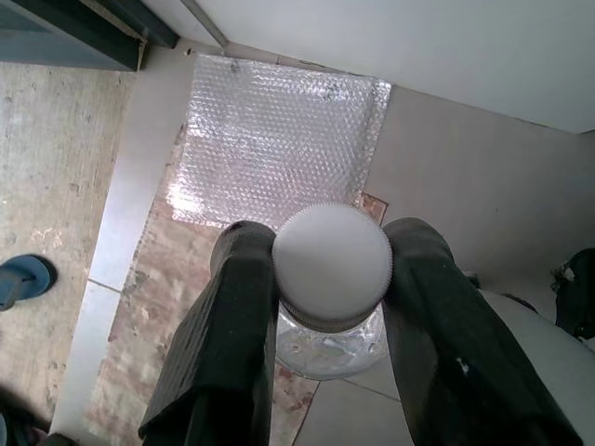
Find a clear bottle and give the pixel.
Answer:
(331,339)

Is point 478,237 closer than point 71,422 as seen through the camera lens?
Yes

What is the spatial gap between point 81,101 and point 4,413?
2.357ft

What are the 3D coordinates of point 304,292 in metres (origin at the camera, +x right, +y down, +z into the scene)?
(0.001, 0.015, 0.079)

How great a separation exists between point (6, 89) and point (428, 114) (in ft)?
2.81

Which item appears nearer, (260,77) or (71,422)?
(260,77)

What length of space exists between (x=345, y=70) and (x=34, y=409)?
39.30 inches

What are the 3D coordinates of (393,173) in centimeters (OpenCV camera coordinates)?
(14.8, -7.7, 60.3)

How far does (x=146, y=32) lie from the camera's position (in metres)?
0.60

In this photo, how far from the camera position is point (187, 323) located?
66 mm

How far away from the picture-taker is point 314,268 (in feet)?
0.26

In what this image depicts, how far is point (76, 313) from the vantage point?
81.6 centimetres

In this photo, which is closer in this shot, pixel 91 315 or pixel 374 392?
pixel 374 392

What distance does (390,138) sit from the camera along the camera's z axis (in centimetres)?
60.0

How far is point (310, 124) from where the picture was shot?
612 mm

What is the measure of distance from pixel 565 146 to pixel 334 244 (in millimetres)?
634

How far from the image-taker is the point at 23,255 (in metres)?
0.82

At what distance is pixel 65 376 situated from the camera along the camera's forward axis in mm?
767
